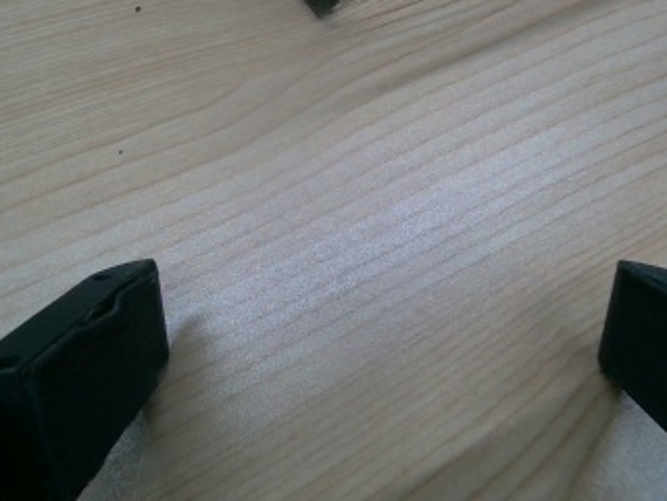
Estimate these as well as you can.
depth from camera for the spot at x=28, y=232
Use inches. Approximately 4.4 in.
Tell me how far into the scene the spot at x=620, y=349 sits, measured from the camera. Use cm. 8.0 cm.
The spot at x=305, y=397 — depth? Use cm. Somewhere near 9.3 cm.
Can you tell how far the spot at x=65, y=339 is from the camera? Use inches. The camera is 2.4 in from the spot at x=65, y=339.
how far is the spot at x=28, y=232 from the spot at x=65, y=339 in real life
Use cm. Somewhere around 6.4 cm.
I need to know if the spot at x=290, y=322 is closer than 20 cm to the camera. yes
